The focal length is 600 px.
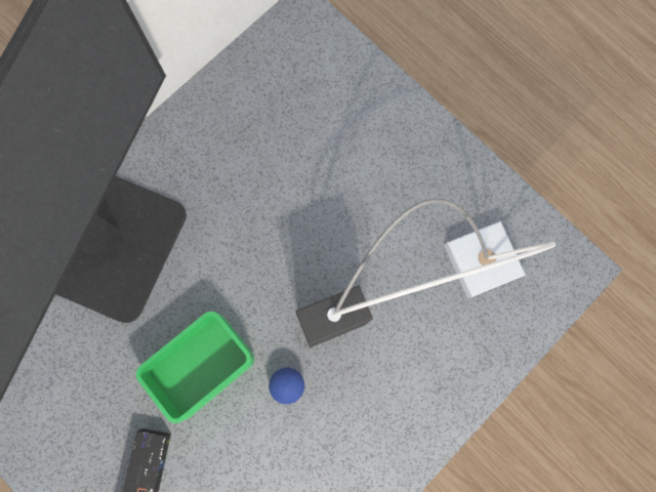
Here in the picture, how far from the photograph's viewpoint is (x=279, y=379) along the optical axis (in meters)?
0.91

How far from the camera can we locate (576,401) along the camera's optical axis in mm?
1595

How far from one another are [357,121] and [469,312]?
38.3 centimetres

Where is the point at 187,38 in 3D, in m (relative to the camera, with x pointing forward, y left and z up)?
(0.962, 0.228, 0.335)

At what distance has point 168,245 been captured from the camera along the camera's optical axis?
0.99m

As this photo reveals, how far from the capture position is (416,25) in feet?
5.90

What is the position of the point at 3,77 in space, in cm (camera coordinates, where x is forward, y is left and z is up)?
(56.7, 30.9, 16.1)

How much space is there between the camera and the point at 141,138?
104.0 centimetres

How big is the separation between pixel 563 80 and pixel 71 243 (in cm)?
149.9

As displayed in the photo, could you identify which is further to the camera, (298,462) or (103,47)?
(298,462)

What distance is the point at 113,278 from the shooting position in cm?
98.3

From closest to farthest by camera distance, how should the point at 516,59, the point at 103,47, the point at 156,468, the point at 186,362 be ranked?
1. the point at 103,47
2. the point at 156,468
3. the point at 186,362
4. the point at 516,59

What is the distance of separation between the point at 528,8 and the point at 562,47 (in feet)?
0.52

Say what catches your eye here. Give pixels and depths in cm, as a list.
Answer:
- monitor [69, 165]: 74.2 cm
- ball [286, 385]: 90.9 cm
- bin [195, 367]: 96.4 cm

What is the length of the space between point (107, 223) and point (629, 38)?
163.9 centimetres

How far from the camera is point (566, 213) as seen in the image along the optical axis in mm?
1694

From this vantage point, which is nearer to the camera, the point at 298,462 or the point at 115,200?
the point at 298,462

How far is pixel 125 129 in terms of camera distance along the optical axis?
2.787 feet
